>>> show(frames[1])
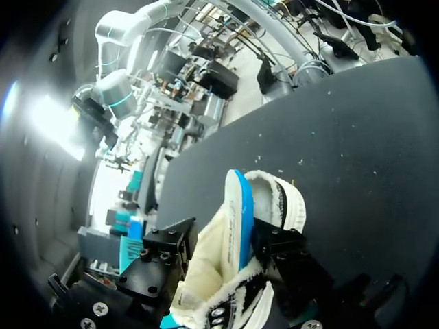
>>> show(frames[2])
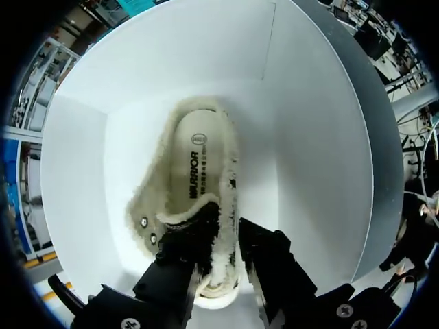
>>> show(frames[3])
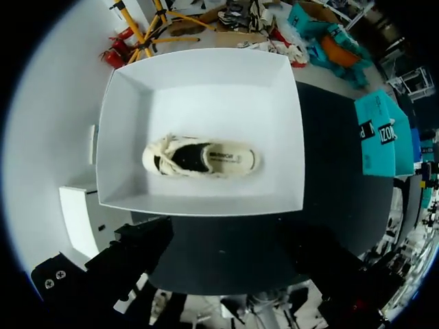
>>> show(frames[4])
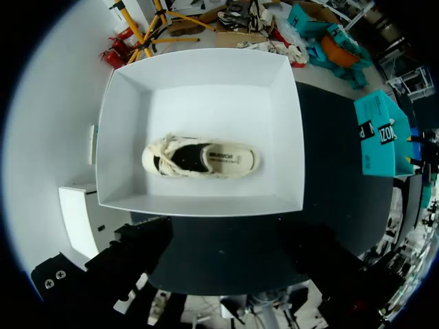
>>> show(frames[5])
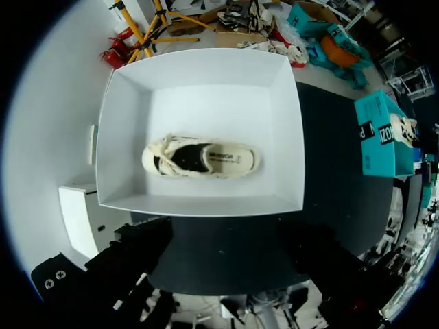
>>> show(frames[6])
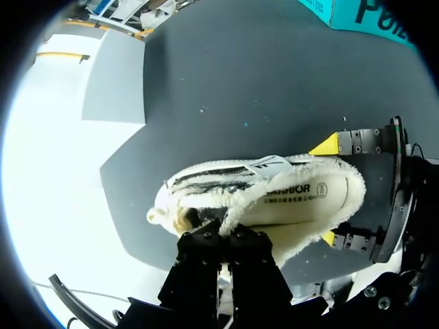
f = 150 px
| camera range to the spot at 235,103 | 17.9 centimetres. |
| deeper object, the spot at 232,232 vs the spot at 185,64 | The spot at 185,64. |
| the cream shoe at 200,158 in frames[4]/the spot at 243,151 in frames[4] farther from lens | The spot at 243,151 in frames[4]. |
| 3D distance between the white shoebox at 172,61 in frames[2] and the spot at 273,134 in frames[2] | 15.0 centimetres. |
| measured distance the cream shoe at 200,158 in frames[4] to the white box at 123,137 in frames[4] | 21.6 centimetres. |
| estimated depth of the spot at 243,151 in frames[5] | 30.9 centimetres. |
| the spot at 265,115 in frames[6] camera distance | 16.5 centimetres. |
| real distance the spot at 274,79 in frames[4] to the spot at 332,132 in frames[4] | 24.7 centimetres. |
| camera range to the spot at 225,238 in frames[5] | 34.5 centimetres. |
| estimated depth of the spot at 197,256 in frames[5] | 34.5 centimetres. |
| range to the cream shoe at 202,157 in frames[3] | 26.3 centimetres. |
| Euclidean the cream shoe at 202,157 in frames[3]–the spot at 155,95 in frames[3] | 25.7 centimetres. |
